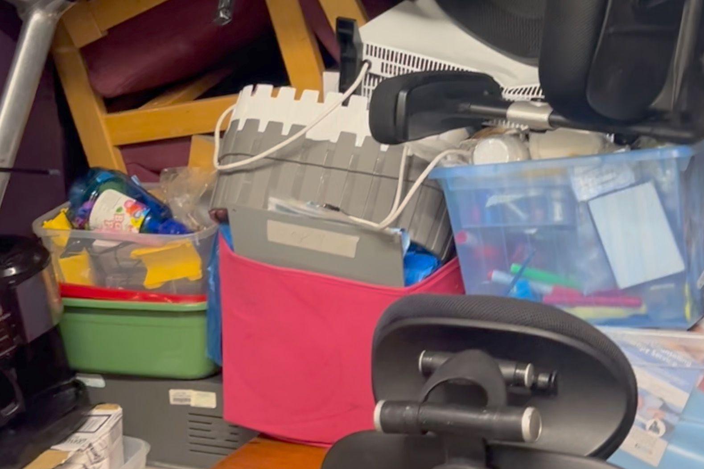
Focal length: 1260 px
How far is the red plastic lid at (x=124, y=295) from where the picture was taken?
~2.08 metres
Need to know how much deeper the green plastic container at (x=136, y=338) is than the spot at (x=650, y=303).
~0.36 metres
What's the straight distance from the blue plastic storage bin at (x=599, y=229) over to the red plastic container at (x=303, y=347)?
~0.50 metres
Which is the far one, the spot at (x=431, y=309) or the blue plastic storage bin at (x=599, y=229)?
the blue plastic storage bin at (x=599, y=229)
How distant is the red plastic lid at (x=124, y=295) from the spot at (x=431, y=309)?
~0.92 metres
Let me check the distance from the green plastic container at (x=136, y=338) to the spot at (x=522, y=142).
~0.74 metres
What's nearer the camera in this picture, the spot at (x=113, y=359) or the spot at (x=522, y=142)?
the spot at (x=522, y=142)
